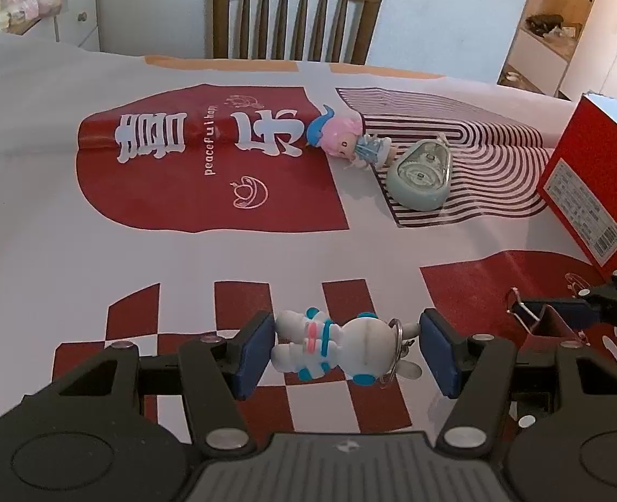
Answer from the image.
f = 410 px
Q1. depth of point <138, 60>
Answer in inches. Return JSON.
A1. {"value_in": 16.9}

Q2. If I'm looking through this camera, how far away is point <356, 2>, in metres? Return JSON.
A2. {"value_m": 0.956}

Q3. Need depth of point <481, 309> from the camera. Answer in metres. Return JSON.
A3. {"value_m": 0.247}

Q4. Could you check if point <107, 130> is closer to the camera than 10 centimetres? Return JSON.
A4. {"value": false}

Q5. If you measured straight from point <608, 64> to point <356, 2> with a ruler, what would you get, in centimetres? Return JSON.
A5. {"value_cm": 184.5}

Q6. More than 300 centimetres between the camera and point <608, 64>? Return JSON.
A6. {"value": false}

